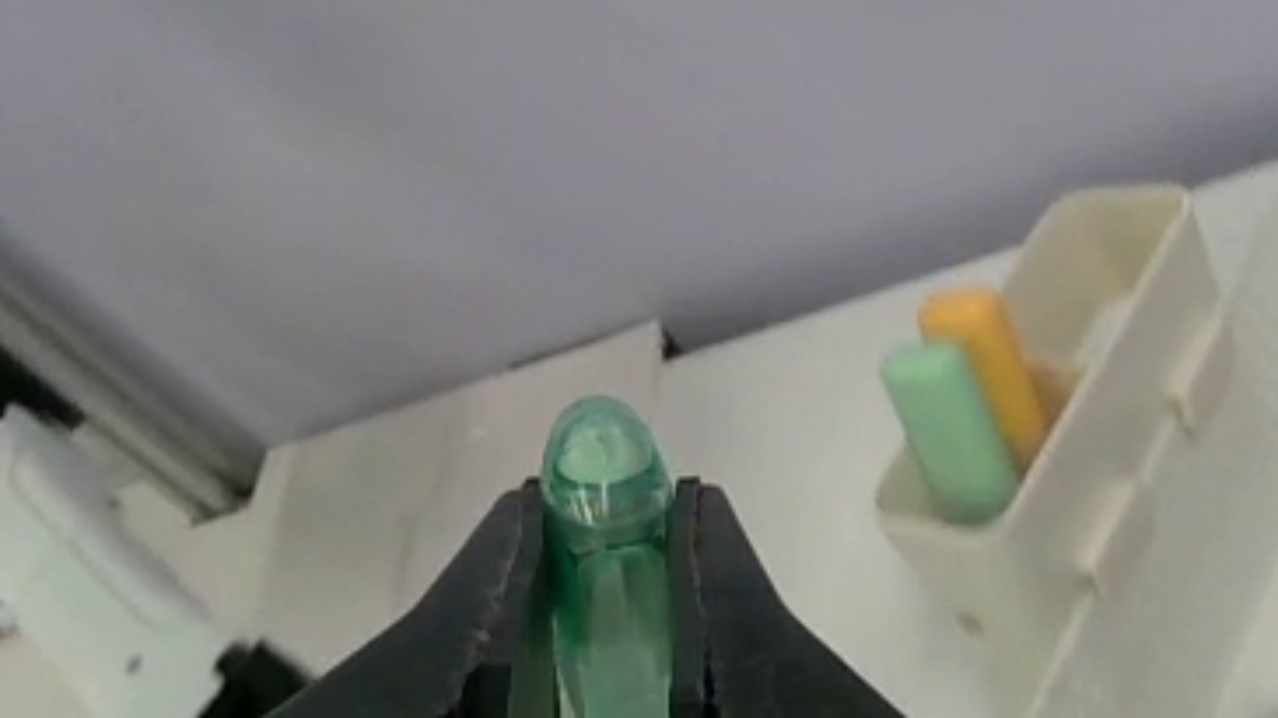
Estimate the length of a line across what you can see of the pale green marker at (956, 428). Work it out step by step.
Actual span ≈ 2.3 cm
Endpoints: (909, 448), (993, 414)
Span in the image = √((993 - 909)² + (448 - 414)²) = 91 px
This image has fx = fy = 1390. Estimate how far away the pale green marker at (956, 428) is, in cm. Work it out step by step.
Depth = focal length × actual span / span in the image = 1390 × 2.3 / 91 = 35.1 cm
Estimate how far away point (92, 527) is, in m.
0.50
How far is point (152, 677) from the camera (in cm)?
46.4
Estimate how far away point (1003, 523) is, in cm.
33.0
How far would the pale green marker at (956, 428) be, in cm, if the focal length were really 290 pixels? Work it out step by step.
Depth = focal length × actual span / span in the image = 290 × 2.3 / 91 = 7.3 cm
